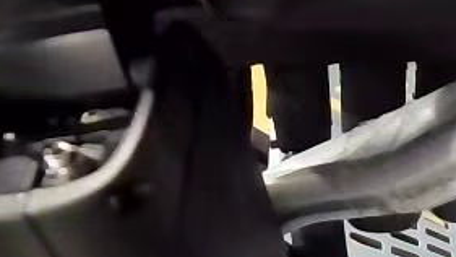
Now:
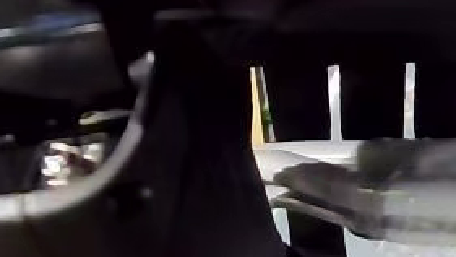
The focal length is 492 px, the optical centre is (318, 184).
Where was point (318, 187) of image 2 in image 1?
moved
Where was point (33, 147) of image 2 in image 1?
on the gripper
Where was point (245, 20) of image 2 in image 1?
on the gripper
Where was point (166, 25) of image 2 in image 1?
on the gripper
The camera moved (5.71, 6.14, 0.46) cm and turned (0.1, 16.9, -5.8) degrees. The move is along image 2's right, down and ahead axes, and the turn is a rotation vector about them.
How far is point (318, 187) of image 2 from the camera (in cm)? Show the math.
Match in image 1: it moved, so can't triangulate
Depth by eye ≈ 9.6 cm
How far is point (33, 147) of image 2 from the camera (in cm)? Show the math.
Match in image 1: it moves with the camera, so can't triangulate
Depth by eye ≈ 6.1 cm
